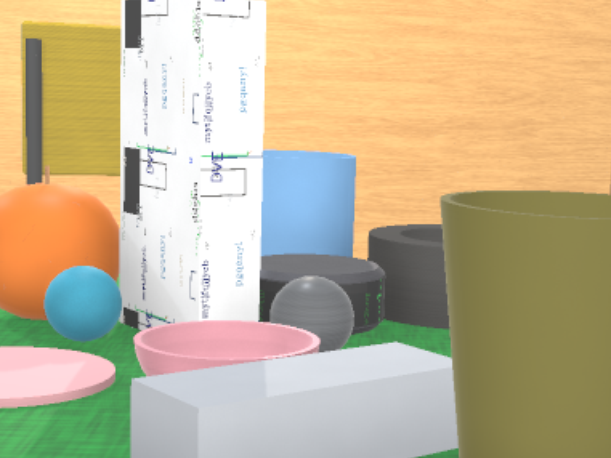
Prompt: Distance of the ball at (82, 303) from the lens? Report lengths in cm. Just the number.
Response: 64.1

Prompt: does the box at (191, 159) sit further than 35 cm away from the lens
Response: Yes.

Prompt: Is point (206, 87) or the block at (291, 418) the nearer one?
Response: block at (291, 418)

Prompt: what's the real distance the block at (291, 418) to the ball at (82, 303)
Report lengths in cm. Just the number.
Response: 23.4

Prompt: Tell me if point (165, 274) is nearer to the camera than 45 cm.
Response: No.

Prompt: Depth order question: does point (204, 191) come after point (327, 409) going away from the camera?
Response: Yes.

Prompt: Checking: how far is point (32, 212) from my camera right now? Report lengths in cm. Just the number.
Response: 68.0

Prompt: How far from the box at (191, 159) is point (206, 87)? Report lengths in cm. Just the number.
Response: 3.8

